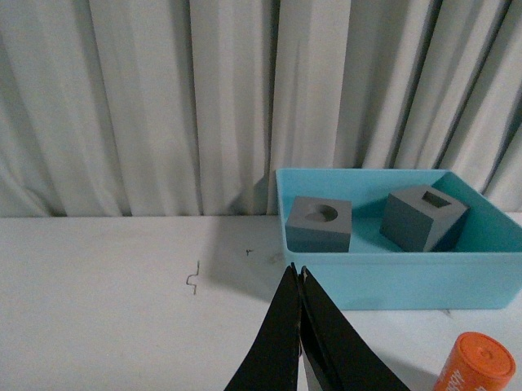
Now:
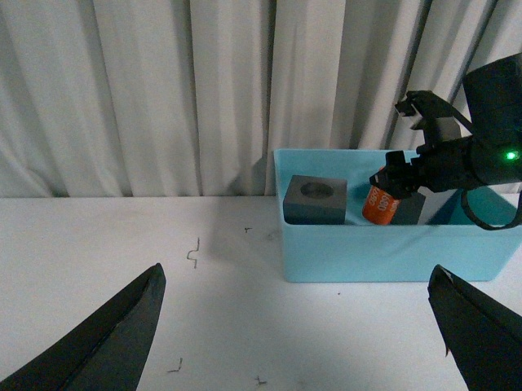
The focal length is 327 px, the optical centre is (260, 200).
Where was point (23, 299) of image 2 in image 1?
[14, 328]
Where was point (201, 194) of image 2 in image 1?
[201, 213]
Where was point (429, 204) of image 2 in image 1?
[436, 228]
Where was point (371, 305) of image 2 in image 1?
[378, 335]
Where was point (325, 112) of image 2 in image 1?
[328, 130]
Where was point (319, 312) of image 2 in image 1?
hidden
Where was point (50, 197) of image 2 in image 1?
[47, 217]
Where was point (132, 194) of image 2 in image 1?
[131, 213]
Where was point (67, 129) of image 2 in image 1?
[64, 148]
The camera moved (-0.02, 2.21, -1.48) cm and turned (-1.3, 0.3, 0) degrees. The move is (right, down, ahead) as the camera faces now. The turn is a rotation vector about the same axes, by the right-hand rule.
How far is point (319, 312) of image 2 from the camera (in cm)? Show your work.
Same point in image 1: hidden, so can't triangulate
Depth ≈ 40.4 cm
